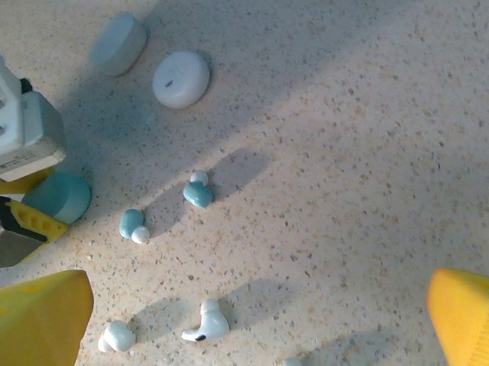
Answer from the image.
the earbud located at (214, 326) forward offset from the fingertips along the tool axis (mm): 63
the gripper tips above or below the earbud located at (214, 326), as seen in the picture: above
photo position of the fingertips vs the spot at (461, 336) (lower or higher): higher
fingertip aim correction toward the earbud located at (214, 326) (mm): left 24 / down 98
